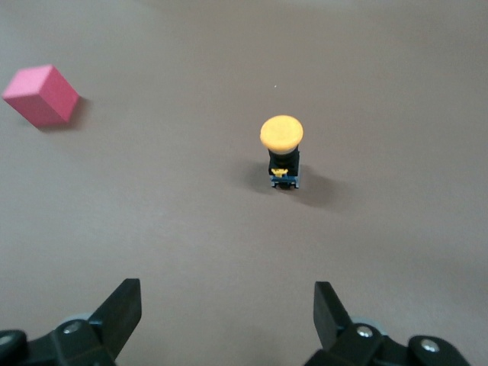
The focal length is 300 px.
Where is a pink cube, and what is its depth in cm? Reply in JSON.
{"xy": [38, 91], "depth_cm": 39.8}
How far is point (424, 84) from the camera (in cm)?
34.9
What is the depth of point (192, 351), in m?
0.254
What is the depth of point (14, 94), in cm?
40.4
